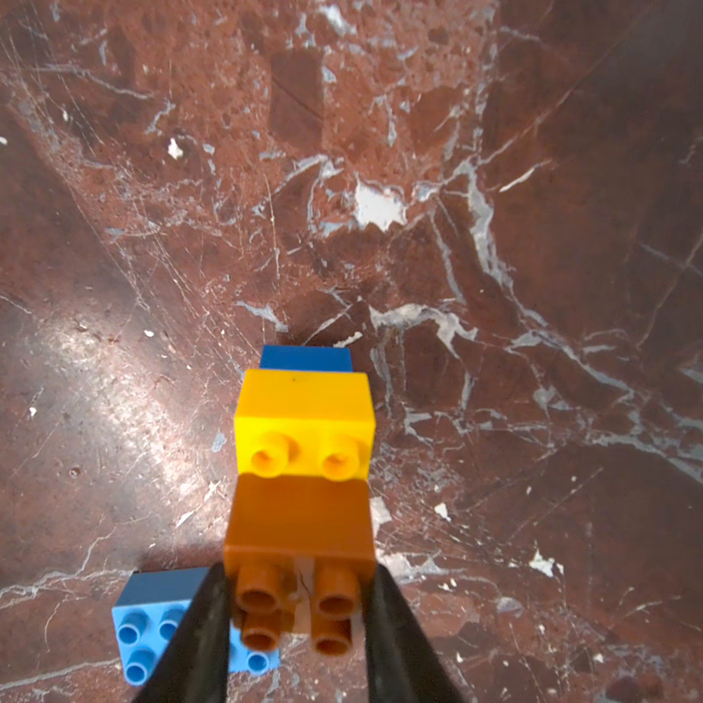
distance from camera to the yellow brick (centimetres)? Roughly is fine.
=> 9 centimetres.
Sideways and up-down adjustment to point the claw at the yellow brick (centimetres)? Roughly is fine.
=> 0 centimetres right and 3 centimetres up.
